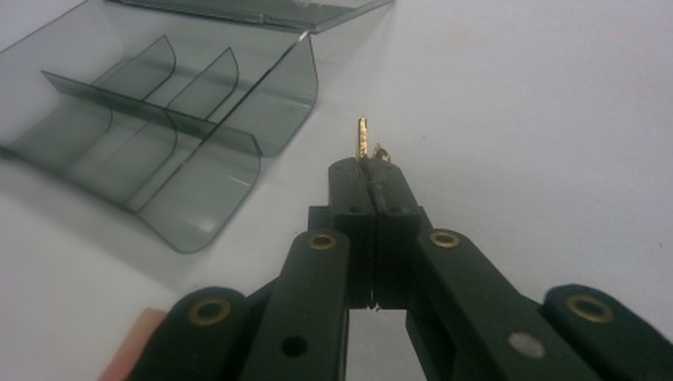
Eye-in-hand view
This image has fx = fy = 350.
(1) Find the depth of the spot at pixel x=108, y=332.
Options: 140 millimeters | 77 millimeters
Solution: 140 millimeters
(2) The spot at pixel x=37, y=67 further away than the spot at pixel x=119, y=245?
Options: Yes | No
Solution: Yes
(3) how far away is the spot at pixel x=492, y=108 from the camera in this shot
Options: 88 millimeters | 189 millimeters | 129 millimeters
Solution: 189 millimeters
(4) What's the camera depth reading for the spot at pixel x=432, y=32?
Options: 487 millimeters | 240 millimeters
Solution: 240 millimeters
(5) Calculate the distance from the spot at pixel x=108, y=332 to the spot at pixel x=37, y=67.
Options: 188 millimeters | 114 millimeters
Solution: 188 millimeters
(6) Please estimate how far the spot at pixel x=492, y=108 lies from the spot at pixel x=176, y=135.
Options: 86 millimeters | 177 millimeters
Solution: 177 millimeters
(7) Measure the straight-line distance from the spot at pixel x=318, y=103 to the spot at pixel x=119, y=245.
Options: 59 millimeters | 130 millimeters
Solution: 130 millimeters
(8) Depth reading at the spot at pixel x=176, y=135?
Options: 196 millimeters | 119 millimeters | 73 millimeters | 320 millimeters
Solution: 196 millimeters
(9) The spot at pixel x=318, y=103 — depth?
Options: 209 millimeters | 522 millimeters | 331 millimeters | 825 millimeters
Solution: 209 millimeters
